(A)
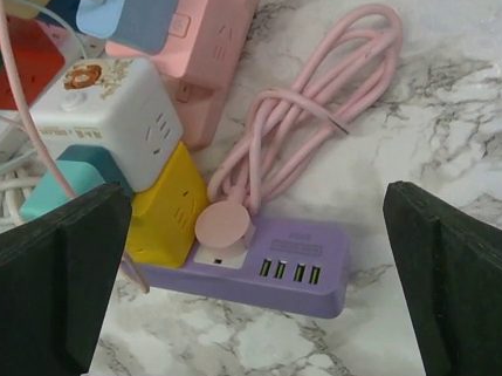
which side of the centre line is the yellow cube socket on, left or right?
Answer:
left
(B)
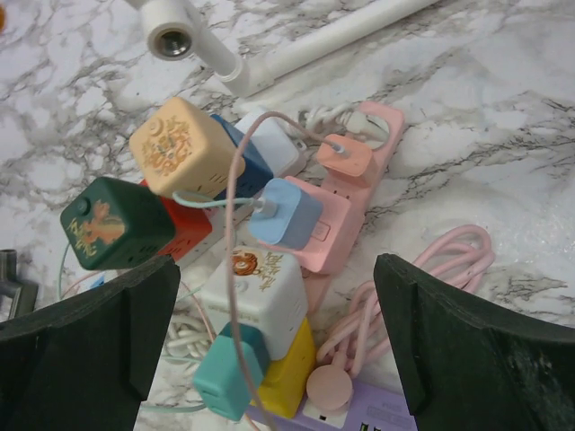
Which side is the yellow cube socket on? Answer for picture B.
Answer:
left
